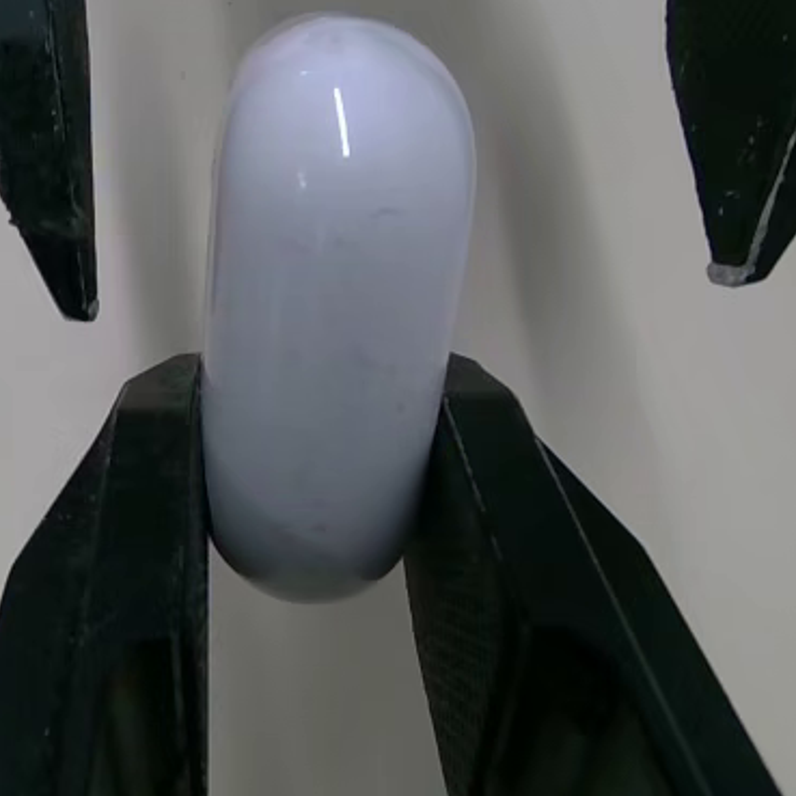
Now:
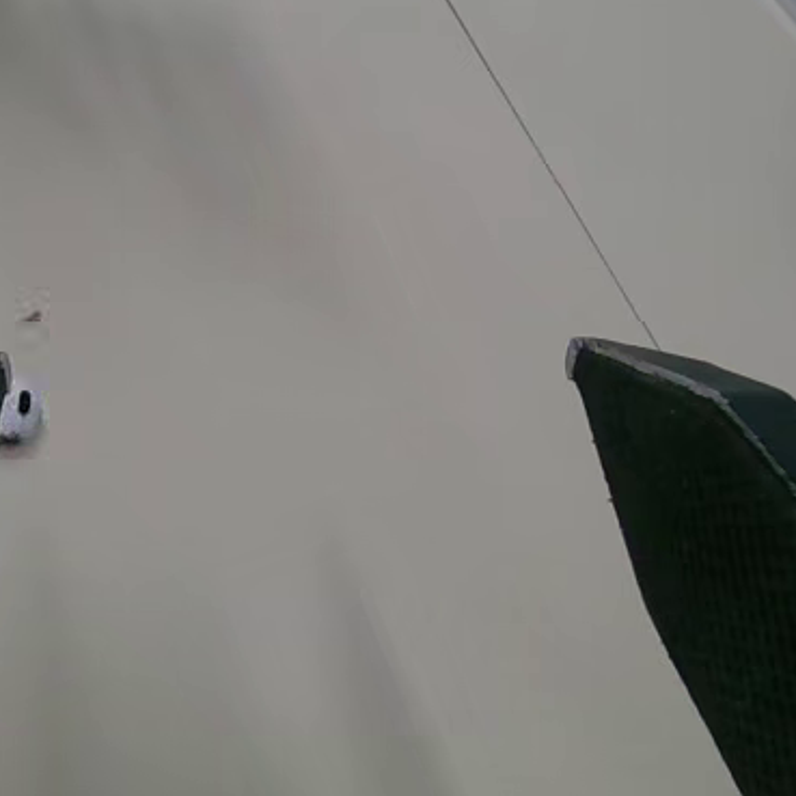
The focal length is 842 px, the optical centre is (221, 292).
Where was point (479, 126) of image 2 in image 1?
out of view
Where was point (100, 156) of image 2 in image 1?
[457, 33]
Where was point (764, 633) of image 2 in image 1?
on the gripper
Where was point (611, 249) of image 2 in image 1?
out of view
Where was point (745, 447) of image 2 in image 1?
on the gripper
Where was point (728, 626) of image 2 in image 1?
on the gripper
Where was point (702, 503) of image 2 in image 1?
on the gripper
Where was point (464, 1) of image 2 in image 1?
out of view
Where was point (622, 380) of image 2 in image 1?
on the gripper
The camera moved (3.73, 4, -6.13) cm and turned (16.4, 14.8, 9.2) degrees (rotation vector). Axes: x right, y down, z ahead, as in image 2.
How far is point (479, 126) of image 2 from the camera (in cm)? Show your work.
Match in image 1: out of view, so can't triangulate
Estimated depth ≈ 35.2 cm
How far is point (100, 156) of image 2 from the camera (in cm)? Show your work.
Match in image 1: (457, 33)
Lens distortion: small
With the camera's turn undone = (457, 33) rotated by (-16.4, -14.8, -9.2) degrees = (206, 272)
Parallax in y = 272 − 156 = 116 px
Pixels from centre = 272 − 292 = -20 px
Depth = (focal length × move down − pixels from centre × move ahead) / parallax = (842 × 4 − (-20) × (-6.13)) / 116 = (3368 − 122.6) / 116 = 3245.4 / 116 = 28.0 cm
